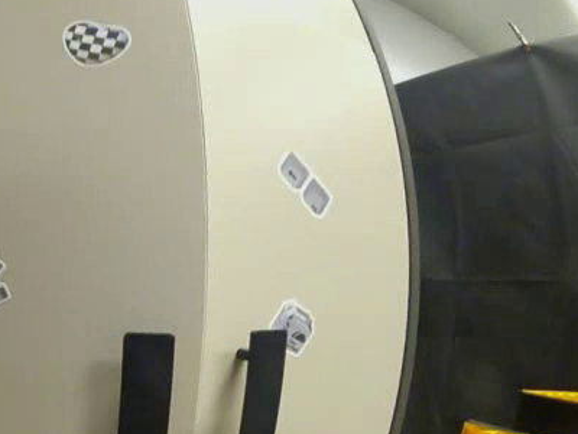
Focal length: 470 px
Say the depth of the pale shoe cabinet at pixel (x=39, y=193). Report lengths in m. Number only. 0.259
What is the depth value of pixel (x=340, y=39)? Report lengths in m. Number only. 0.524
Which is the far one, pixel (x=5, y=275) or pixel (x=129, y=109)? pixel (x=129, y=109)
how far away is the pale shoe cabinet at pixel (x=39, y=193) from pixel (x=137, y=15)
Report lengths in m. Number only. 0.168
